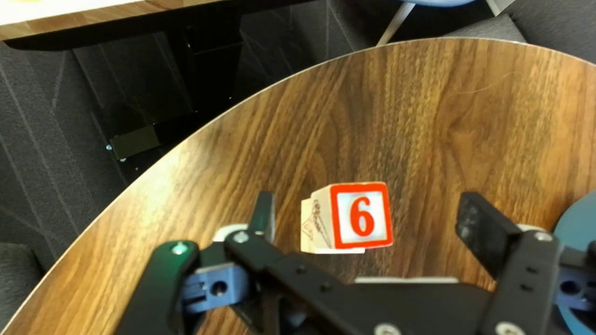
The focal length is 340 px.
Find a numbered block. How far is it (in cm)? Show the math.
Position in the image: (346, 217)
Edge pixels: (344, 183), (347, 253)
Apparent size = sqrt((347 - 344)^2 + (253 - 183)^2) = 70 px
Physical size: about 3.1 cm
Distance = focal length * physical size / apparent size = 340 * 3.1 / 70 = 15.1 cm
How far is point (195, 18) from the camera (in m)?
0.520
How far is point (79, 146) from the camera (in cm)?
113.0
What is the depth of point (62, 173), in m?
1.102
